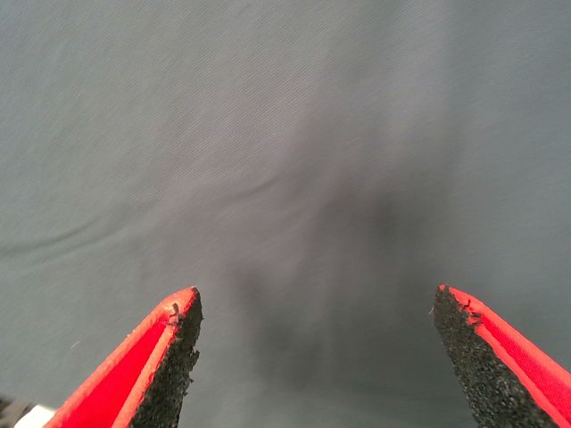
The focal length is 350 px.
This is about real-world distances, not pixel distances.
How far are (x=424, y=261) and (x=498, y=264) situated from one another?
0.104ft

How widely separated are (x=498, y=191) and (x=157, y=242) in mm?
136

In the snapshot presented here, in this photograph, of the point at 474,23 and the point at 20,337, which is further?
the point at 20,337

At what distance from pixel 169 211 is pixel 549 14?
153 millimetres

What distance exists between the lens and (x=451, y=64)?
121 mm

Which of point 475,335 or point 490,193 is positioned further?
point 490,193

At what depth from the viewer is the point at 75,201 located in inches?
5.19

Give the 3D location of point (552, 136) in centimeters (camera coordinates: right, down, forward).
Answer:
(10.0, -3.2, 12.9)

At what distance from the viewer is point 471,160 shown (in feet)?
0.428

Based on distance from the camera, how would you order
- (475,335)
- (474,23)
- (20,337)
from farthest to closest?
(20,337)
(474,23)
(475,335)

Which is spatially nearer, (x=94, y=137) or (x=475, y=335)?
(x=475, y=335)

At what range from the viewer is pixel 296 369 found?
15.3cm

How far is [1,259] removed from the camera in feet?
0.451

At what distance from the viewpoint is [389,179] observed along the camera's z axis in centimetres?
13.2

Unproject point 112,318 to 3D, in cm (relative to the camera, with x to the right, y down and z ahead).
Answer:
(-7.4, 4.2, 14.5)

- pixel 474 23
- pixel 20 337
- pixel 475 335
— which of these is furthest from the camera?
pixel 20 337

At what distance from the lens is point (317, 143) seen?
128mm

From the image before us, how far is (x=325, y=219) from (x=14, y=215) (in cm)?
12.2

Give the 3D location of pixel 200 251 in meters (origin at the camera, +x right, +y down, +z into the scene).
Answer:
(-0.035, 0.012, 0.138)

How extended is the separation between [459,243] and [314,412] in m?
0.100

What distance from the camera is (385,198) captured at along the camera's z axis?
0.133 meters

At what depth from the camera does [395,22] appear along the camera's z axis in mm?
118
